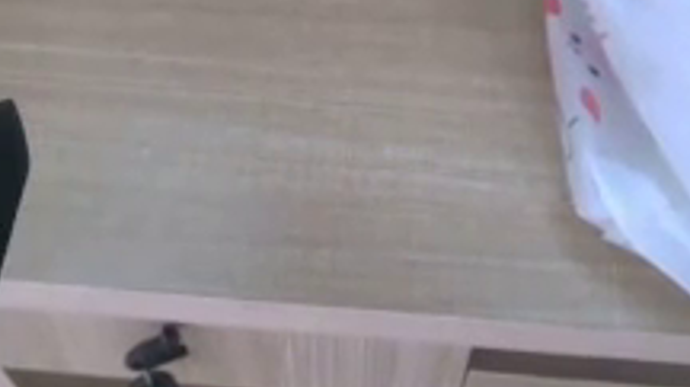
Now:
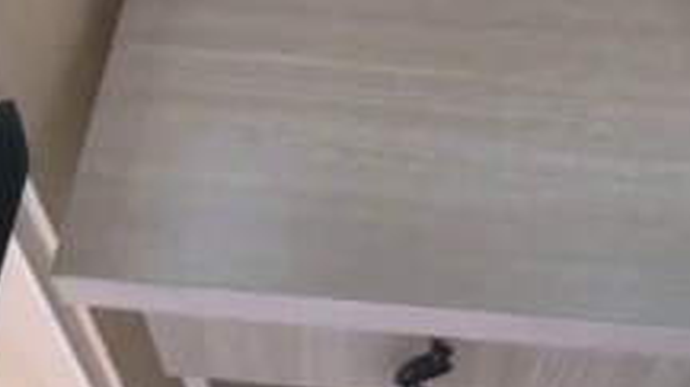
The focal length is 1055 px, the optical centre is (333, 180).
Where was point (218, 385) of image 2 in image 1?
[14, 374]
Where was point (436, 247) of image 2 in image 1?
[153, 231]
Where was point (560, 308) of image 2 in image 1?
[267, 290]
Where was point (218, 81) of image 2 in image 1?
out of view
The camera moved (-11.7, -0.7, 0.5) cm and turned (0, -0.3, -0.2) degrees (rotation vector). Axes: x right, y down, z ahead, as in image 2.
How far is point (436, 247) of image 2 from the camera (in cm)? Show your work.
Match in image 1: (153, 231)
Lens distortion: small
Corrected for the turn = (153, 231) rotated by (0, 0.3, 0.2) degrees = (159, 230)
Parallax in x = 159 - 436 = -277 px
Pixels from centre = 159 - 333 = -174 px
Depth = (focal length * move right - pixels from centre * move ahead) / parallax = (1055 * (-11.7) - (-174) * 0.5) / (-277) = (-12343.5 - (-87)) / (-277) = -12256.5 / (-277) = 44.2 cm
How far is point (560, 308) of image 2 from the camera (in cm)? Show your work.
Match in image 1: (267, 290)
Lens distortion: small
Corrected for the turn = (267, 290) rotated by (0, 0.3, 0.2) degrees = (272, 290)
Parallax in x = 272 - 560 = -288 px
Pixels from centre = 272 - 333 = -61 px
Depth = (focal length * move right - pixels from centre * move ahead) / parallax = (1055 * (-11.7) - (-61) * 0.5) / (-288) = (-12343.5 - (-30.5)) / (-288) = -12313 / (-288) = 42.8 cm
